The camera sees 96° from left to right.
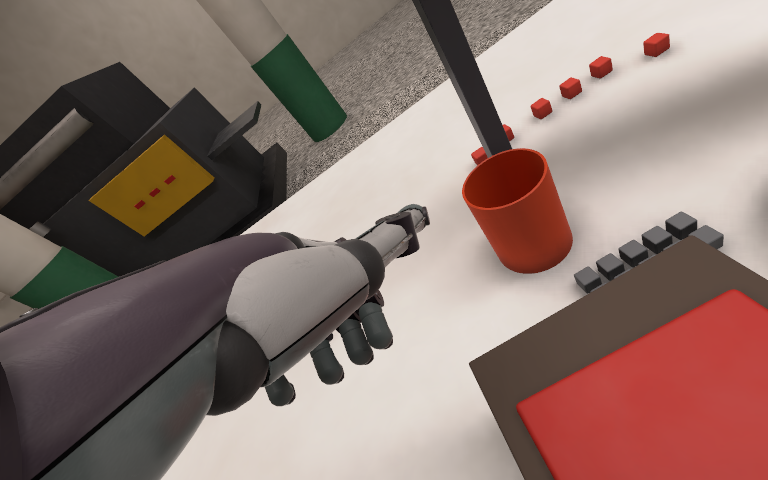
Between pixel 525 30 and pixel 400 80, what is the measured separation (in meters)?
3.134

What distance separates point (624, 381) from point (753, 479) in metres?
0.059

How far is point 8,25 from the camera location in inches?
218.03

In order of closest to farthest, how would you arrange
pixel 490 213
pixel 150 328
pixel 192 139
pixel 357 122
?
pixel 150 328, pixel 490 213, pixel 192 139, pixel 357 122

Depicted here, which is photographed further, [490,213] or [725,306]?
[490,213]

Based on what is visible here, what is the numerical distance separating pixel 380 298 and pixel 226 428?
1.848 ft

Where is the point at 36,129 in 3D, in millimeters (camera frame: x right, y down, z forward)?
(-2644, -841, 2618)

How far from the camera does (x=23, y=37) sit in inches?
222.77

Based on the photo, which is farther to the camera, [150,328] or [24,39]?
[24,39]

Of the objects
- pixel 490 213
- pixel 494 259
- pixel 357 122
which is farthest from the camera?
pixel 357 122

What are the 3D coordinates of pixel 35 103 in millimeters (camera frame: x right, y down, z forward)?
(-6274, -2457, 6193)

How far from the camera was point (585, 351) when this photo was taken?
0.744 ft

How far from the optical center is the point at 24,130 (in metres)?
2.605

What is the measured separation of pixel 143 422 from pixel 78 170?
378.5cm

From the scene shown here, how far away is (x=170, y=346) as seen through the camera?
62mm

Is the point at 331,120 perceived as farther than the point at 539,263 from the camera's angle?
Yes

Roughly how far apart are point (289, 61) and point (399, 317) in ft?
11.877

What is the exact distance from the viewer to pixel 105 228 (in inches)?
119.82

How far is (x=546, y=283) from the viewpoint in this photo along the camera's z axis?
435 millimetres

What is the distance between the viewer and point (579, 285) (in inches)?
15.95

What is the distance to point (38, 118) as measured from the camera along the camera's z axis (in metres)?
2.581

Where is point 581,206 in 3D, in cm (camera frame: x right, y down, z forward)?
(27.4, -4.6, 47.7)

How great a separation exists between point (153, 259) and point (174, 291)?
3.916 metres
